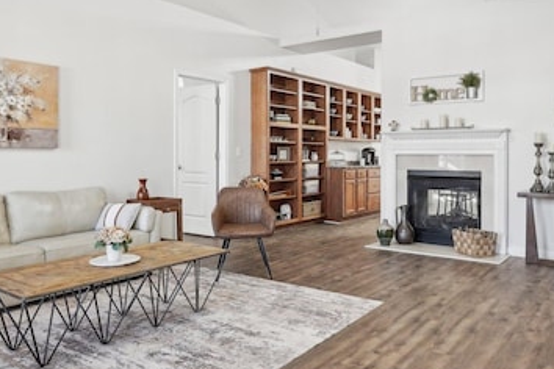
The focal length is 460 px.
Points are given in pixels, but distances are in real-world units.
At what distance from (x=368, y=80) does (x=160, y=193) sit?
18.2ft

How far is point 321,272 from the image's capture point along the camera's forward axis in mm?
4511

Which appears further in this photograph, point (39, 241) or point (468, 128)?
point (468, 128)

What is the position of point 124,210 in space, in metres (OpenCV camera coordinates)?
(-1.40, 0.23, 4.47)

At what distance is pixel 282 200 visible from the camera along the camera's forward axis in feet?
24.3

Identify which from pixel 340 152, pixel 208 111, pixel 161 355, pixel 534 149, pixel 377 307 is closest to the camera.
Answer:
pixel 161 355

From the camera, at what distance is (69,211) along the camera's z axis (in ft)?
14.5

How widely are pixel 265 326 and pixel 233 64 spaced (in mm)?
4370

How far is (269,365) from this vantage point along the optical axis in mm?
2595

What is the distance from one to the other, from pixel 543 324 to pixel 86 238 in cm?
359

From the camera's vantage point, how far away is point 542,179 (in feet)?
15.5

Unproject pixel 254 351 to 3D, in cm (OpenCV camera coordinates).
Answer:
(-12, 96, 278)

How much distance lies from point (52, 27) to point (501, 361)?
4.73 meters

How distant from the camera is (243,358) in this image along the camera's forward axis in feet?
8.80

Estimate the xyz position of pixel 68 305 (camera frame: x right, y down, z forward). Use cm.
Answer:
(-144, 83, 344)

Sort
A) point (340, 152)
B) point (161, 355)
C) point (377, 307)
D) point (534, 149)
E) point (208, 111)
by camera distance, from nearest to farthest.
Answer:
1. point (161, 355)
2. point (377, 307)
3. point (534, 149)
4. point (208, 111)
5. point (340, 152)

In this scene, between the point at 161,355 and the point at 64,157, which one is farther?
the point at 64,157

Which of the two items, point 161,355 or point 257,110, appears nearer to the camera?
point 161,355

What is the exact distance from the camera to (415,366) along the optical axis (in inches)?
98.8

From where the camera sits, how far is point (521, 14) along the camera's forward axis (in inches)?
185

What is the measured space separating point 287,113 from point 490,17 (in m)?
3.42

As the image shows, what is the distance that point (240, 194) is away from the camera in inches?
193

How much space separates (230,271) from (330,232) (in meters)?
2.51
